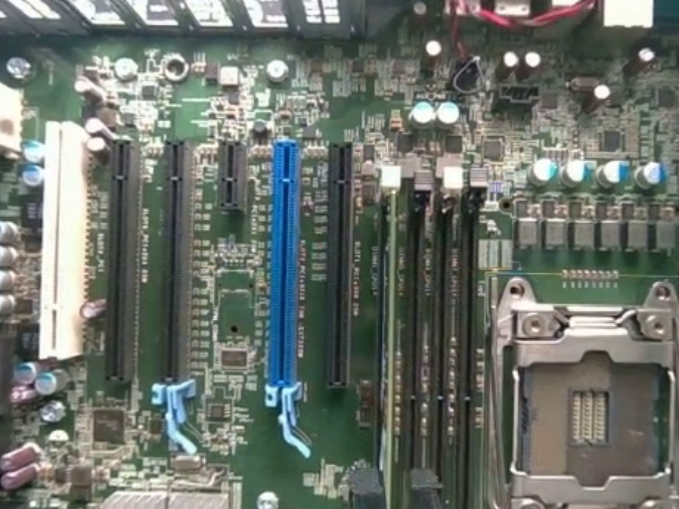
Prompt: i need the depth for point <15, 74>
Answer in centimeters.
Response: Point <15, 74> sits about 22.9 cm away.

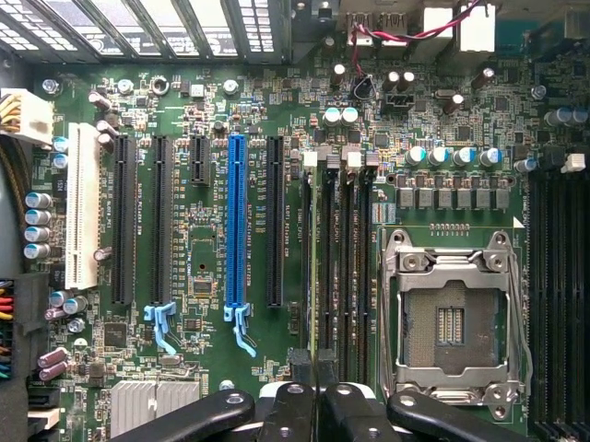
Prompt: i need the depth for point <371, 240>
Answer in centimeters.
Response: Point <371, 240> sits about 19.7 cm away.

